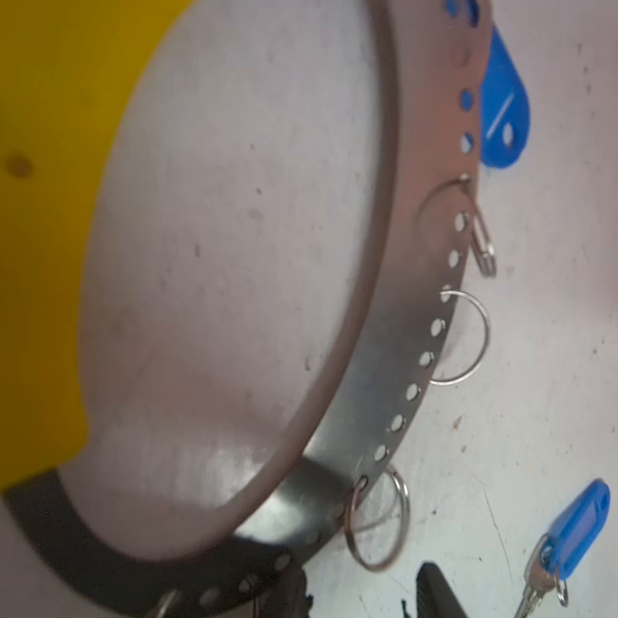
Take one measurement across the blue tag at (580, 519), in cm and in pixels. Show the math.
Physical span ≈ 4.6 cm
Opposite edges: (547, 571), (605, 483)
Span in pixels = √((605 - 547)² + (571 - 483)²) = 105 px
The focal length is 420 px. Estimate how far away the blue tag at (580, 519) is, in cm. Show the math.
Depth = focal length · physical span / span in pixels = 420 · 4.6 / 105 = 18.4 cm
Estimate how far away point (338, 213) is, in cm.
8.8
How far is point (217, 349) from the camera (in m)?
0.08
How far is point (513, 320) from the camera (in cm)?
12.8
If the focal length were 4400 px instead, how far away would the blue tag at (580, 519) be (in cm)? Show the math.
Depth = focal length · physical span / span in pixels = 4400 · 4.6 / 105 = 192.8 cm
